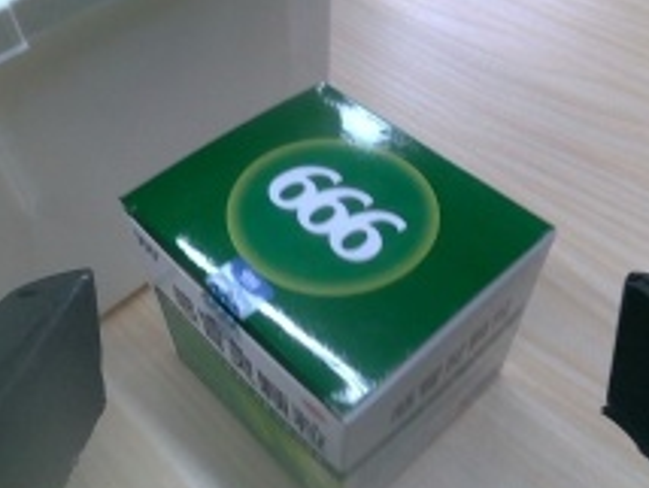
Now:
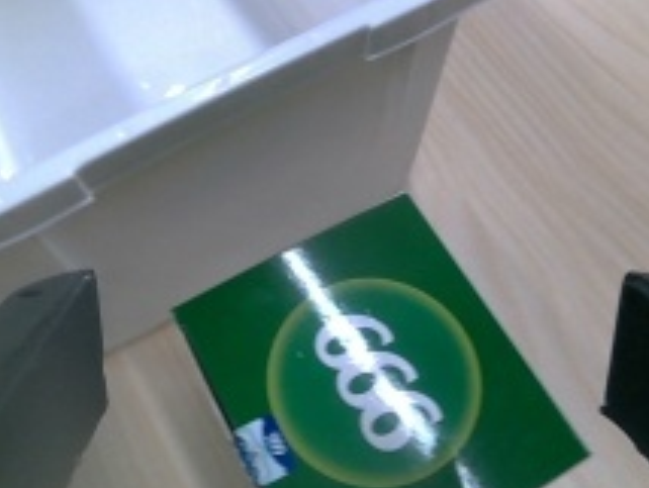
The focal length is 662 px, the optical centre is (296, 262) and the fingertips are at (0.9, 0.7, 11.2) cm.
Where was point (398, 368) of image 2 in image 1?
[354, 197]
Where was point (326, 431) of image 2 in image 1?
[297, 259]
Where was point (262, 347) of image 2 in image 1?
[218, 205]
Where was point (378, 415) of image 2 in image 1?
[346, 234]
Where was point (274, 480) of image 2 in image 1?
[253, 311]
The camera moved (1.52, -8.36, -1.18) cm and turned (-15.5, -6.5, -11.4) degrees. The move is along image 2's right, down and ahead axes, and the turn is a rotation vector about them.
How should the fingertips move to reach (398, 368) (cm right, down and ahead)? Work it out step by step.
Same point in image 1: (354, 197)
Lens distortion: small
With the camera's turn undone = (354, 197) rotated by (15.5, 6.5, 11.4) degrees = (469, 27)
Parallax in y = 27 - 368 = -341 px
Pixels from centre = 27 - 262 = -235 px
Depth = (focal length * move down - pixels from centre * move ahead) / parallax = (662 * (-8.36) - (-235) * (-1.18)) / (-341) = (-5534.32 - 277.3) / (-341) = -5811.62 / (-341) = 17.0 cm
Right of the camera = (x - centre x) * depth / focal length = (398 - 296) * 17.0 / 662 = 2.6 cm
Down from the camera = (y - centre y) * depth / focal length = (368 - 262) * 17.0 / 662 = 2.7 cm
From the fingertips = (right, down, depth) - fingertips = (2.6, 2.7, 17.0) - (0.9, 0.7, 11.2) = (1.7, 2.0, 5.8) cm
Would the fingertips close on that exact spot? no
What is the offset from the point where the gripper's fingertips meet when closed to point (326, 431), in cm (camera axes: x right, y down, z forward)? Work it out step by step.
Same point in image 1: (297, 259)
Lens distortion: small
With the camera's turn undone = (297, 259) rotated by (15.5, 6.5, 11.4) degrees = (393, 84)
Parallax in y = 84 - 431 = -347 px
Pixels from centre = 84 - 262 = -178 px
Depth = (focal length * move down - pixels from centre * move ahead) / parallax = (662 * (-8.36) - (-178) * (-1.18)) / (-347) = (-5534.32 - 210.04) / (-347) = -5744.36 / (-347) = 16.6 cm
Right of the camera = (x - centre x) * depth / focal length = (326 - 296) * 16.6 / 662 = 0.8 cm
Down from the camera = (y - centre y) * depth / focal length = (431 - 262) * 16.6 / 662 = 4.2 cm
From the fingertips = (right, down, depth) - fingertips = (0.8, 4.2, 16.6) - (0.9, 0.7, 11.2) = (-0.1, 3.5, 5.4) cm
Would the fingertips close on that exact spot? no
